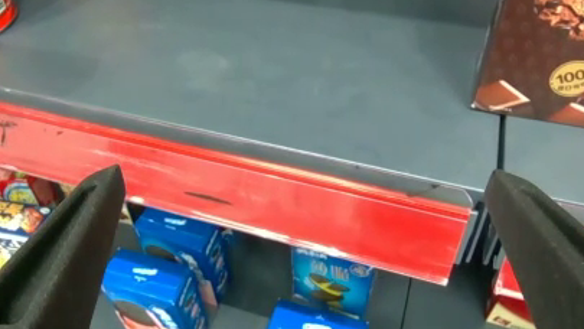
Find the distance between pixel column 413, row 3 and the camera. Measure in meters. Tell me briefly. Maybe 0.329 m.
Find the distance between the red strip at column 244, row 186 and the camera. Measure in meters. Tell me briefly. Maybe 0.232 m.
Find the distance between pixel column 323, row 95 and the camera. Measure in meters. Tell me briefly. Maybe 0.260 m.
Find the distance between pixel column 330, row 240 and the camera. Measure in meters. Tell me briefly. Maybe 0.229 m.
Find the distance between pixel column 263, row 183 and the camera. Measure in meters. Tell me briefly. Maybe 0.227 m.
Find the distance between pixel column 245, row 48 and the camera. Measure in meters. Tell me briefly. Maybe 0.297 m.
